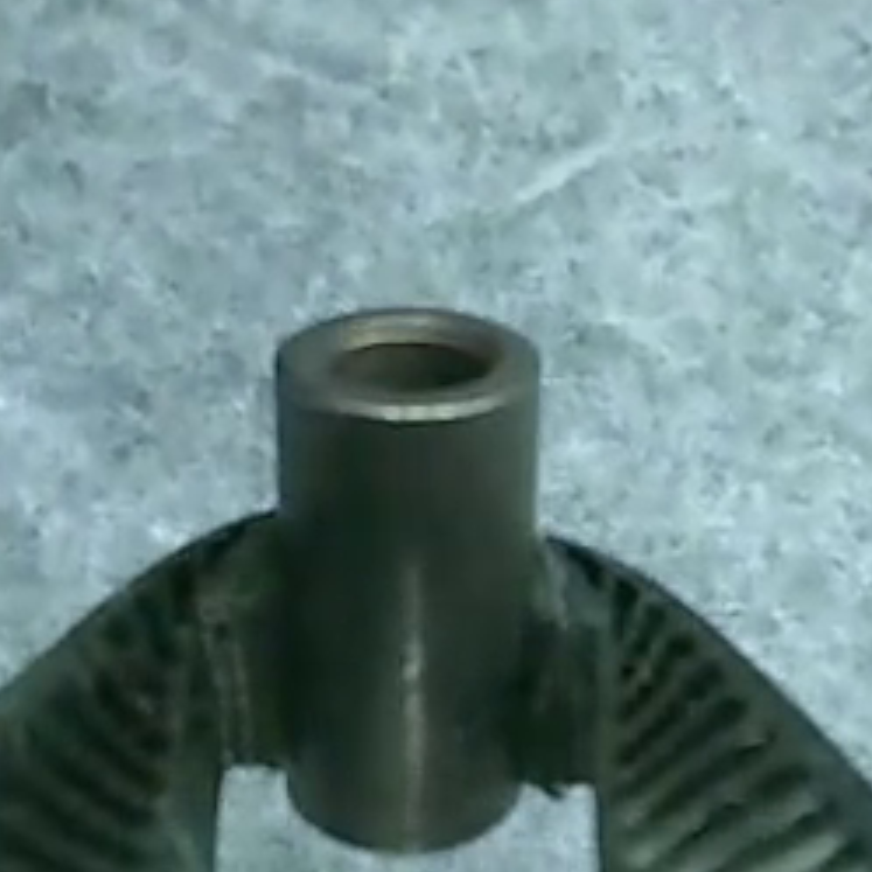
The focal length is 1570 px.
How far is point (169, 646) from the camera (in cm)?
10.6
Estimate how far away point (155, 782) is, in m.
0.094
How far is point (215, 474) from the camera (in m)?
0.156
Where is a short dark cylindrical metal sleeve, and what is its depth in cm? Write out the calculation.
Pixel: (404, 407)
Edges: (409, 313), (409, 849)
Span in the image = 849 - 313 = 536 px
Real span: about 3.8 cm
Depth = focal length * real span / span in the image = 1570 * 3.8 / 536 = 11.1 cm
